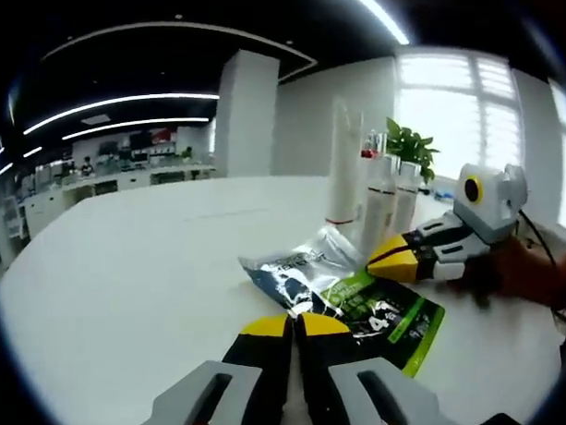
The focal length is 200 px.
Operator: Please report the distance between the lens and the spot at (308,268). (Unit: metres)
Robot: 0.165 m.
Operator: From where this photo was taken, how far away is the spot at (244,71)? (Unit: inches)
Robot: 90.9 in.
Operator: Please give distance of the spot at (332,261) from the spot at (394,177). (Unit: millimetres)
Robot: 112 mm.
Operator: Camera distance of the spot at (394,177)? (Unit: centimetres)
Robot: 18.5 cm.
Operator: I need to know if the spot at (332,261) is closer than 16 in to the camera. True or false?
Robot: True.
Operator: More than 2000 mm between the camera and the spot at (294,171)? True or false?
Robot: True.
